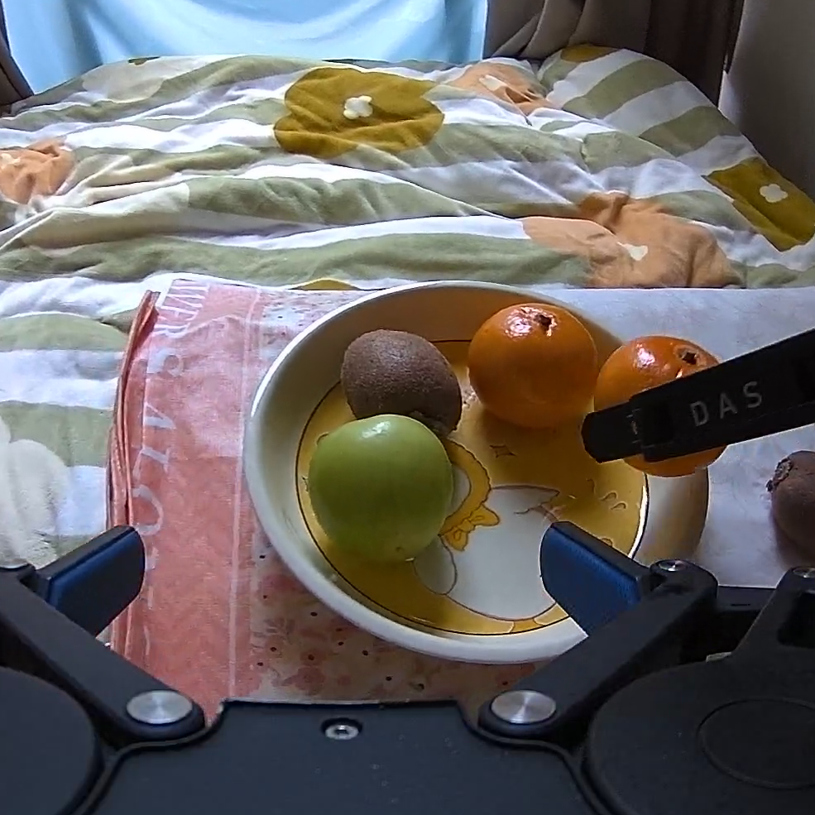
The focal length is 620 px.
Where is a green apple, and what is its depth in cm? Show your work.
Location: (381, 475)
Opposite edges: (380, 415), (380, 561)
Span in pixels = 561 - 415 = 146 px
Real span ~ 5.4 cm
Depth = focal length * real span / span in pixels = 620 * 5.4 / 146 = 22.9 cm
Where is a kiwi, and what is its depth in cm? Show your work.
Location: (390, 371)
Opposite edges: (341, 366), (460, 391)
Span in pixels = sqrt((460 - 341)**2 + (391 - 366)**2) = 122 px
Real span ~ 5.3 cm
Depth = focal length * real span / span in pixels = 620 * 5.3 / 122 = 26.9 cm
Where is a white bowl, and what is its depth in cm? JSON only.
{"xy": [472, 598], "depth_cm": 23.1}
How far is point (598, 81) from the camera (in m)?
1.016
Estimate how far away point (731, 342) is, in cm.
33.9
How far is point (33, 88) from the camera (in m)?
1.287
